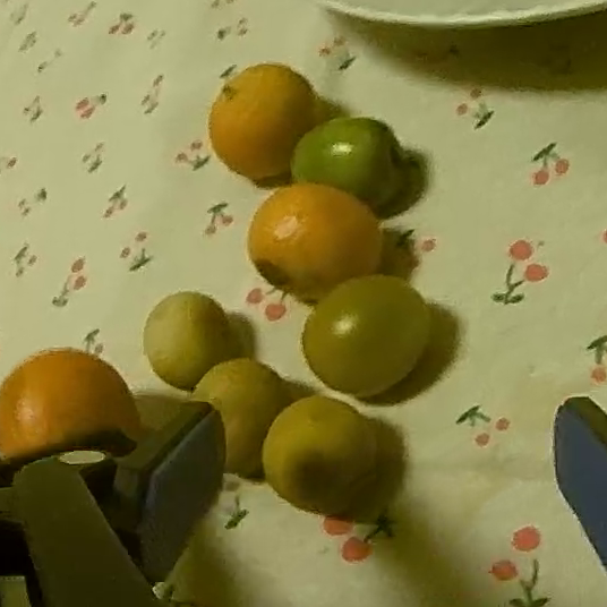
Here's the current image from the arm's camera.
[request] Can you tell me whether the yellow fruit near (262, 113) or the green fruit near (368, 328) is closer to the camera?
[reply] Pretty sure it's the green fruit.
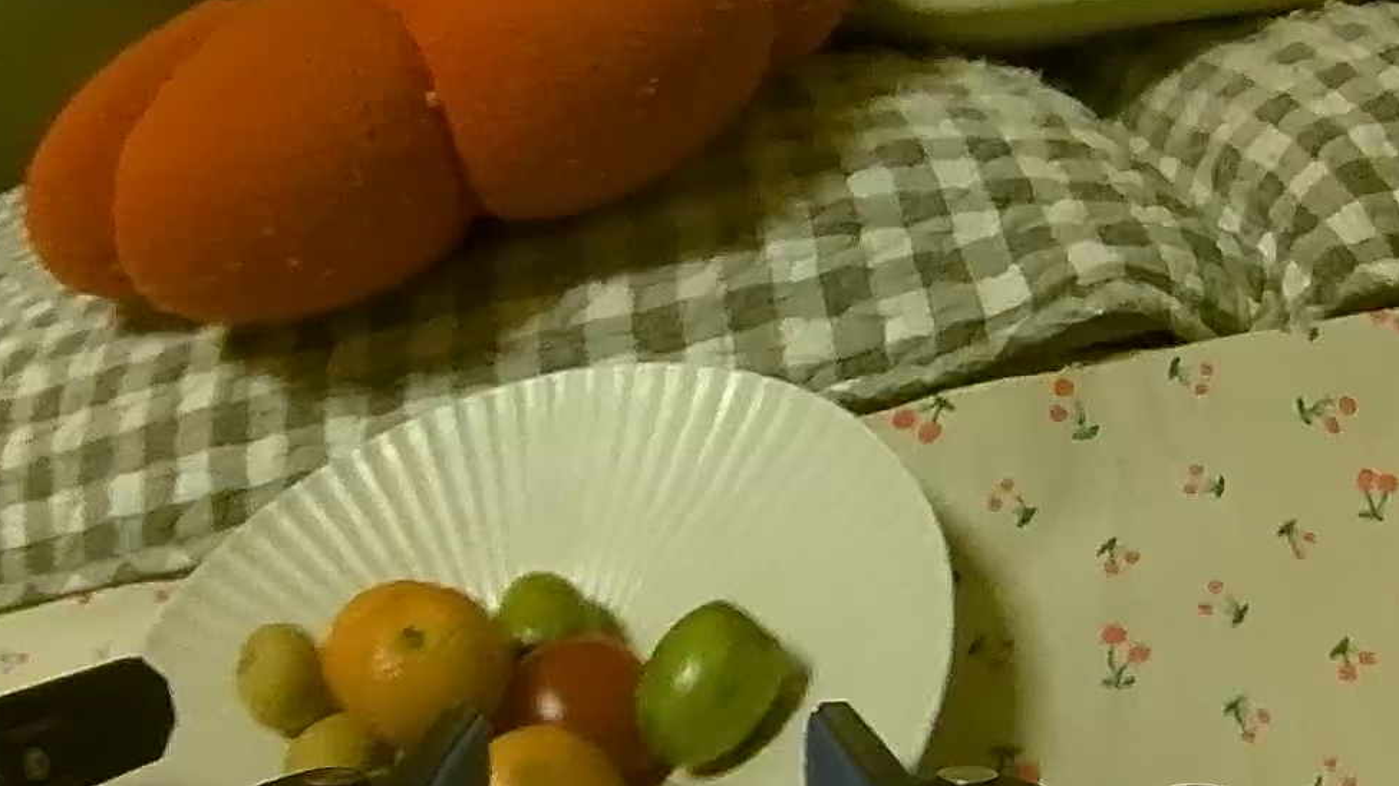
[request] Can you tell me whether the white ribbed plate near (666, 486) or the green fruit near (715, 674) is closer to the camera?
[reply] Pretty sure it's the green fruit.
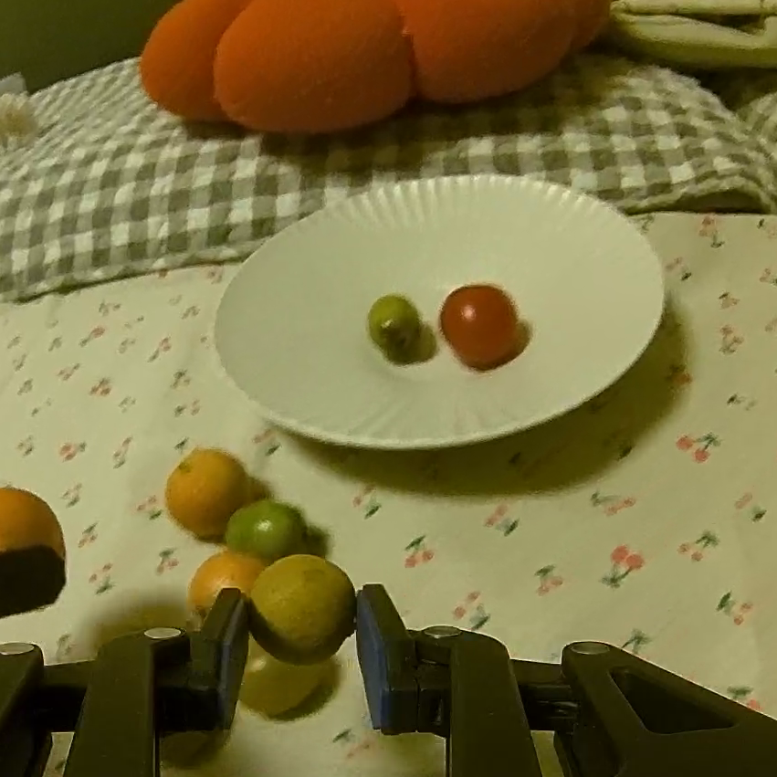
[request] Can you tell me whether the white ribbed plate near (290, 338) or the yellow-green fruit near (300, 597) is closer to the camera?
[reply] Pretty sure it's the yellow-green fruit.
